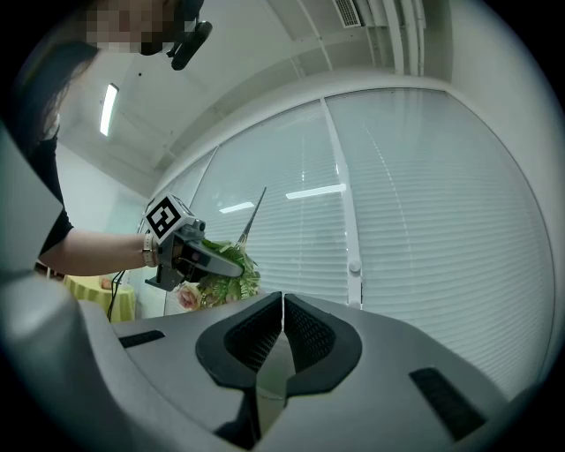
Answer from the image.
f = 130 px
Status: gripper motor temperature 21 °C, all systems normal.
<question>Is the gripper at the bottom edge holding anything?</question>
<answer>No, its black jaws don't appear to be holding anything.</answer>
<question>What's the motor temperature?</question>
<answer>The gripper motor temperature is 21 °C.</answer>
<question>Can you tell how far the flowers seen at (224,279) is from the camera?</question>
<answer>roughly 21.4 centimeters</answer>
<question>Does point (393,201) sit beyond the 20 centimeters mark from the camera?</question>
<answer>yep</answer>
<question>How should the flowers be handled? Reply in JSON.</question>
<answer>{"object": "flowers", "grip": "gentle", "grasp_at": "stems", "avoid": "crushing the petals and leaves"}</answer>
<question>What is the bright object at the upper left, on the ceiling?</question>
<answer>A tube-shaped ceiling light</answer>
